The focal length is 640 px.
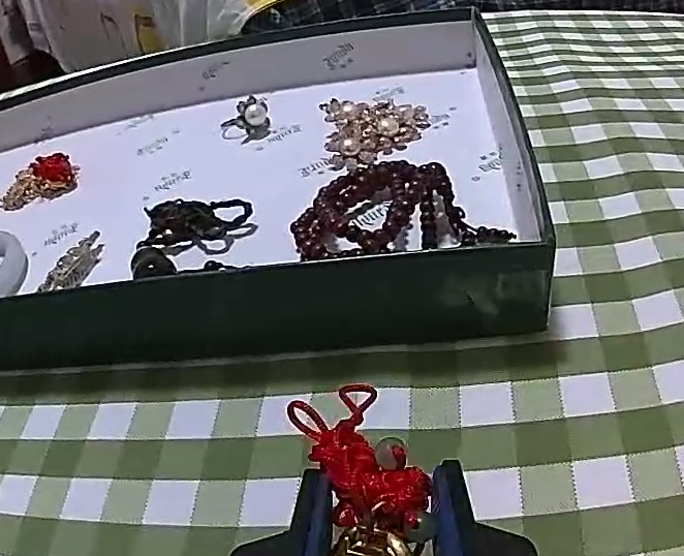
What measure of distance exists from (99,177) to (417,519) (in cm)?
26.9

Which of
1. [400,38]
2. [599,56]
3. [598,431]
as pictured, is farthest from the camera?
[599,56]

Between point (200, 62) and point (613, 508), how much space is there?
31.6 centimetres

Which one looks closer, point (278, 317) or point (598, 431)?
point (598, 431)

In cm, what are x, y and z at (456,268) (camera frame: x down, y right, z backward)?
(-0.3, 3.1, -16.9)

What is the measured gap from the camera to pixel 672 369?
6.56 inches

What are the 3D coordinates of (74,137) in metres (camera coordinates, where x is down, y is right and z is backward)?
(-0.090, -0.168, -0.369)

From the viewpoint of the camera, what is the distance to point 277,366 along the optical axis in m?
0.20

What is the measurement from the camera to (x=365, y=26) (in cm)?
33.1

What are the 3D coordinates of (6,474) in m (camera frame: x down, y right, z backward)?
(0.062, -0.111, -0.180)

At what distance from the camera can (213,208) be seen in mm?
247

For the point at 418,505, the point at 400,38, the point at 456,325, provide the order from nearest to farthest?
1. the point at 418,505
2. the point at 456,325
3. the point at 400,38

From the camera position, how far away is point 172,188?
291 millimetres

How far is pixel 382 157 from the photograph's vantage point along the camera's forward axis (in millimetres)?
277

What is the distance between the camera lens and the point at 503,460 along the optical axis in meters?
0.16

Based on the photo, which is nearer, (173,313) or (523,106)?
(173,313)

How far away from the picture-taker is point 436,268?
170mm

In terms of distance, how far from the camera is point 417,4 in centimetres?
60.1

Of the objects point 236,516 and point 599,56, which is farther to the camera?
point 599,56

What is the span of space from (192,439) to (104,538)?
0.04 metres

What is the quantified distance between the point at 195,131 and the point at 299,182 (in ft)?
0.31

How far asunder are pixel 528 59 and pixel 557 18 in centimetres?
10.8

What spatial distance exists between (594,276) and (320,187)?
0.12 meters
